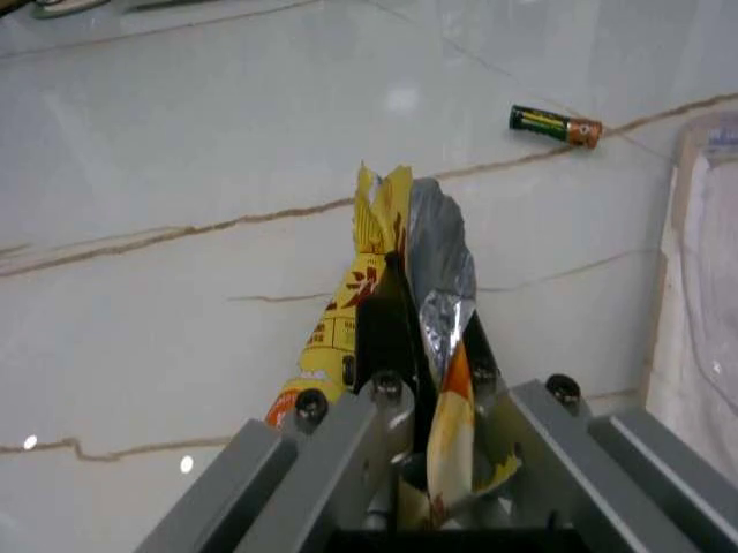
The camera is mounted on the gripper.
For this photo, is the small battery seen at (554, 123) or pixel (170, 113) closer to the camera?
Answer:
small battery seen at (554, 123)
What distance is pixel (526, 264) from the camera at, in cm?
Answer:
15.7
How far away from the viewer does pixel (574, 310) sit, in cm?
Answer:
14.1
depth from camera for pixel (292, 366)
(in cm)
Answer:
14.9
Which one is more distant from the lens: pixel (53, 262) or pixel (563, 351)?
Answer:
pixel (53, 262)
What distance separates pixel (54, 153) from the camera, in cm?
Answer:
29.8
Please give distance of the small battery seen at (554, 123) from pixel (574, 310). (in cm)
Answer:
8.8
